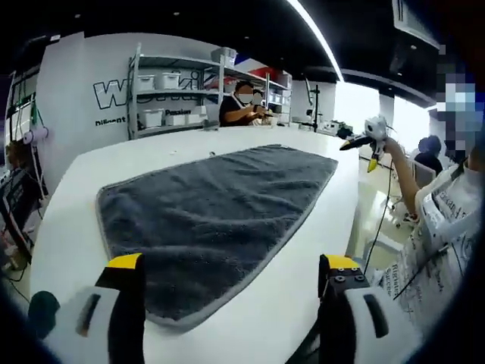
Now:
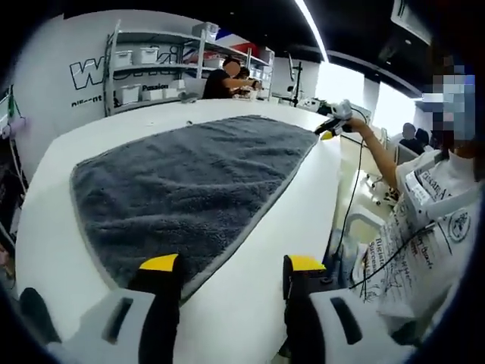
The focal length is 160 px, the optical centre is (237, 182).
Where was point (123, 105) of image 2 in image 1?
[147, 128]
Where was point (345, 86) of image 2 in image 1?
[362, 105]
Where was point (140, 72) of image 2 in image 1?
[163, 96]
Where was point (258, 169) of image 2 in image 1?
[277, 204]
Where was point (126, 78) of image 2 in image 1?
[149, 102]
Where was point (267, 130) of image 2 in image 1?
[286, 161]
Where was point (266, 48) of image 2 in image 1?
[283, 71]
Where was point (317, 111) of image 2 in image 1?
[337, 134]
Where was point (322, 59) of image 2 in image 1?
[337, 79]
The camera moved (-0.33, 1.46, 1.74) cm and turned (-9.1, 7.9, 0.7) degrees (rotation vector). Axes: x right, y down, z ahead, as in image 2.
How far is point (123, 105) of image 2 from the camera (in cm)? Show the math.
Same point in image 1: (147, 128)
Lens distortion: too large to triangulate
Depth ≈ 156.7 cm
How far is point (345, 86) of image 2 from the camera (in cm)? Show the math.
Same point in image 1: (362, 105)
Lens distortion: too large to triangulate
Depth ≈ 381.0 cm
